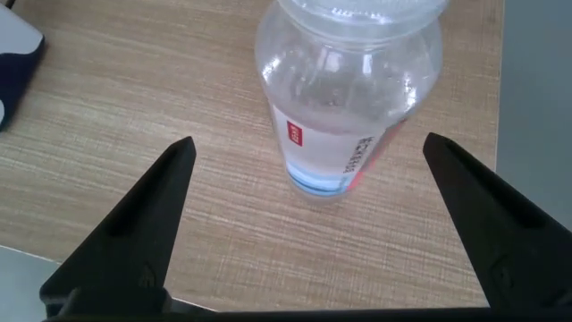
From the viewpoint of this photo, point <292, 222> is 0.221 metres away.
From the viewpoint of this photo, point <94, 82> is 0.273 metres away.
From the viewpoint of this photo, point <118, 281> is 0.067 metres away.
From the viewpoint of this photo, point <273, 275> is 0.209 metres away.
